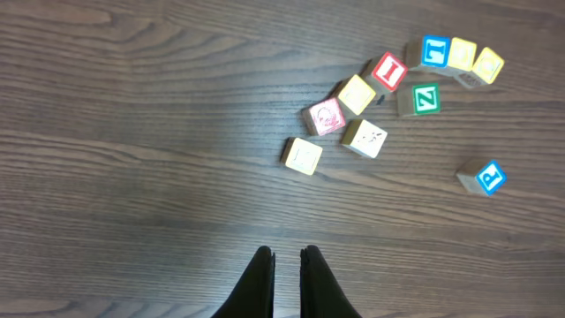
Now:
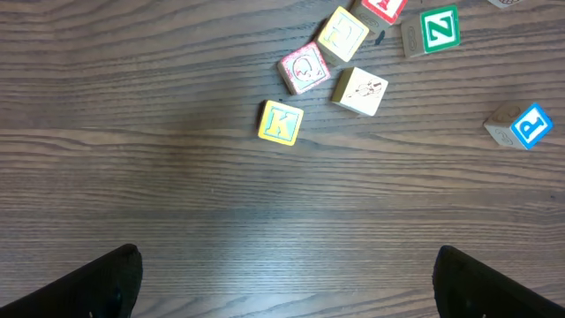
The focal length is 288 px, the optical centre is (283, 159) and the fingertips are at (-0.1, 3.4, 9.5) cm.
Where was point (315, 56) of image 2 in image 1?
[335, 108]
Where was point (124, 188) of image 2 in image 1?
[162, 199]
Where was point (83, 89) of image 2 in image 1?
[144, 113]
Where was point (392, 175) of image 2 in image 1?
[384, 208]
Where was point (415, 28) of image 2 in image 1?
[407, 96]
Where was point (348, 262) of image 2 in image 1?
[344, 282]
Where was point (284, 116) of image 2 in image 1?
[307, 151]
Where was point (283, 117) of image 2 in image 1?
[306, 152]
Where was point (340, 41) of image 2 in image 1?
[354, 98]
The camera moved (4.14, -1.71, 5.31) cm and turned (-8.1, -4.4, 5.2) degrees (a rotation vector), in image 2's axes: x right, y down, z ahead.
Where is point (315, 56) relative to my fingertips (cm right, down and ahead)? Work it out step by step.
Match in image 1: (335, 108)
Lens distortion: small
Without the rotation = (335, 108) rotated by (8.1, 4.4, -5.2) degrees = (354, 58)
Shift in x = 354 - 315 = 39 px
Pixels from centre = 354 - 283 = 71 px
Depth = (focal length · move right - pixels from centre · move ahead) / shift = (288 · 4.14 - 71 · 5.31) / 39 = (1192.32 - 377.01) / 39 = 815.31 / 39 = 20.9 cm
Right of the camera = (x - centre x) · depth / focal length = (315 - 283) · 20.9 / 288 = 2.3 cm
Down from the camera = (y - centre y) · depth / focal length = (56 - 159) · 20.9 / 288 = -7.5 cm
From the fingertips = (right, down, depth) - fingertips = (2.3, -7.5, 20.9) - (-0.1, 3.4, 9.5) = (2.4, -10.9, 11.4) cm
Between the fingers? no
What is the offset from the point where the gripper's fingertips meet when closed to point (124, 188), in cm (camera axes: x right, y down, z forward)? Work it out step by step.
Match in image 1: (162, 199)
Lens distortion: small
Without the rotation = (162, 199) rotated by (8.1, 4.4, -5.2) degrees = (191, 167)
Shift in x = 191 - 124 = 67 px
Pixels from centre = 191 - 283 = -92 px
Depth = (focal length · move right - pixels from centre · move ahead) / shift = (288 · 4.14 - (-92) · 5.31) / 67 = (1192.32 - (-488.52)) / 67 = 1680.84 / 67 = 25.1 cm
Right of the camera = (x - centre x) · depth / focal length = (124 - 283) · 25.1 / 288 = -13.9 cm
Down from the camera = (y - centre y) · depth / focal length = (188 - 159) · 25.1 / 288 = 2.5 cm
From the fingertips = (right, down, depth) - fingertips = (-13.9, 2.5, 25.1) - (-0.1, 3.4, 9.5) = (-13.8, -0.9, 15.6) cm
Between the fingers? no
